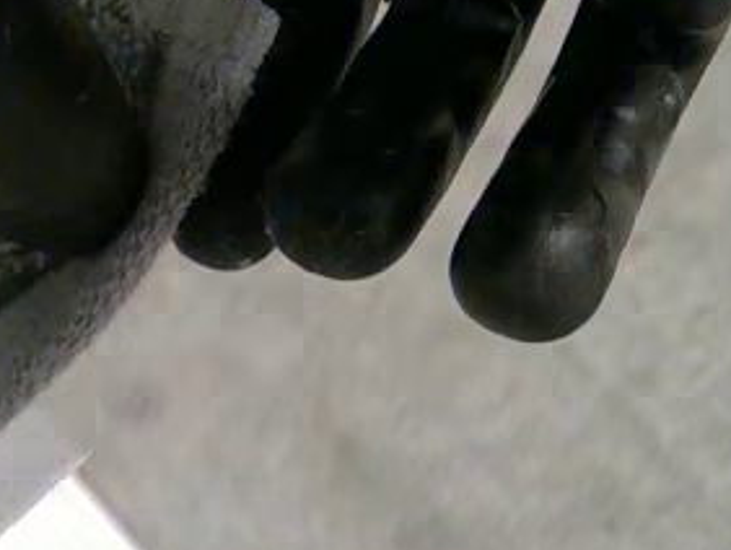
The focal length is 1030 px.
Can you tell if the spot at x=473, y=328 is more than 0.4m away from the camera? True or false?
True
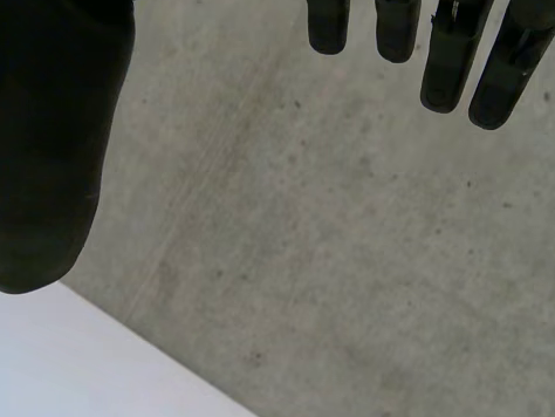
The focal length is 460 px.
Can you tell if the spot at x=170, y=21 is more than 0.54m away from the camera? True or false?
True
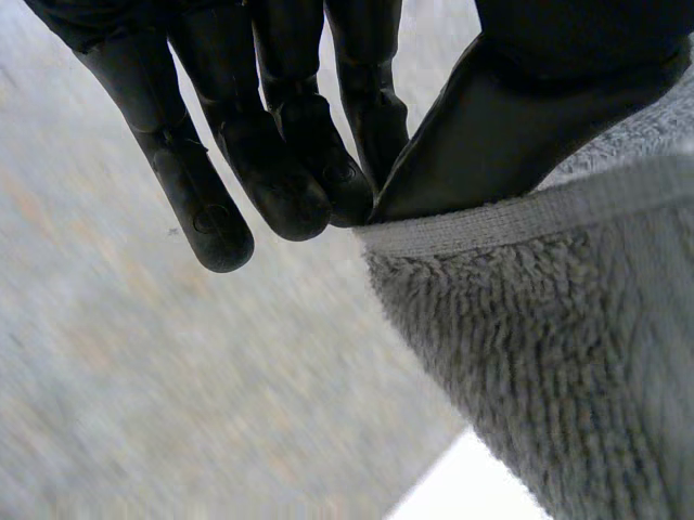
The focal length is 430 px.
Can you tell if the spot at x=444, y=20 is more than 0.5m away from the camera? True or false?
True
